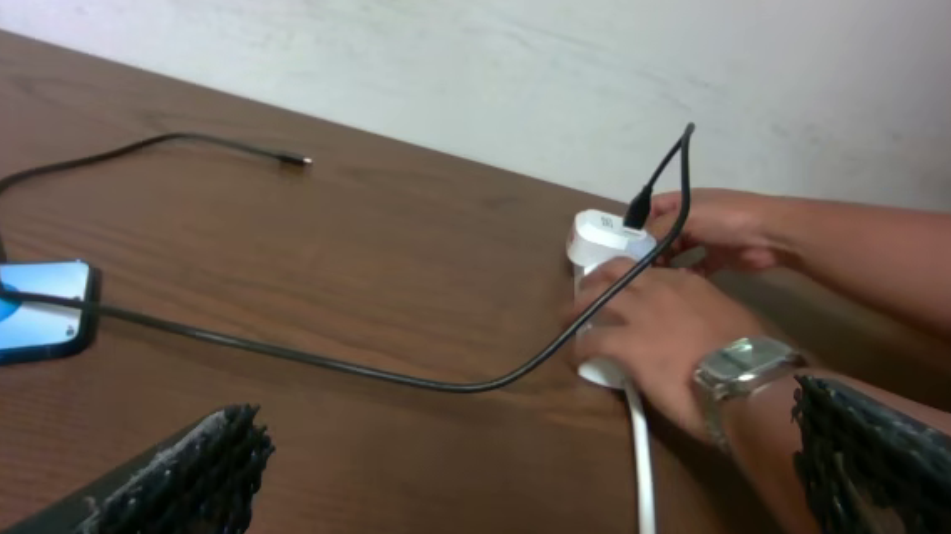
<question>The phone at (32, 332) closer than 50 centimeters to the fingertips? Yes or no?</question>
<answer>Yes</answer>
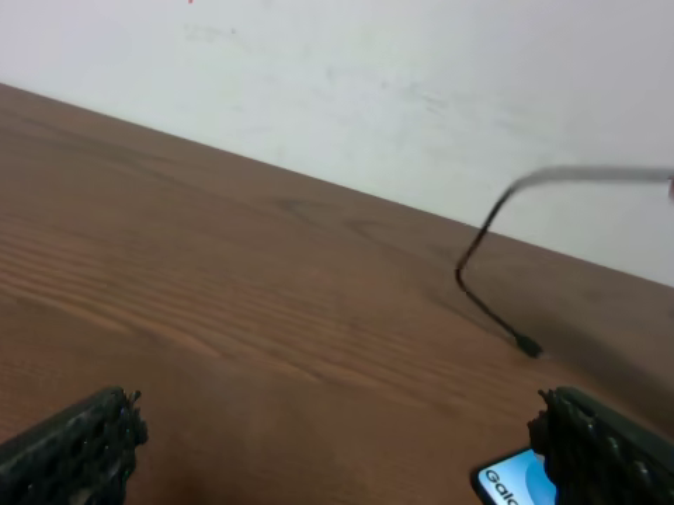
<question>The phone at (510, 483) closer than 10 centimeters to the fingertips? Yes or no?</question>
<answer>No</answer>
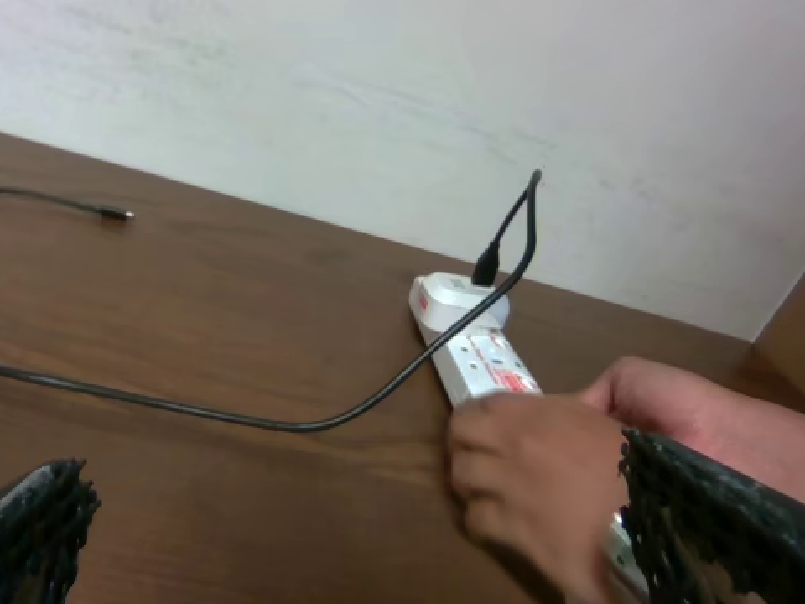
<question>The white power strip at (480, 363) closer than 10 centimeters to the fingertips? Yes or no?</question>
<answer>No</answer>
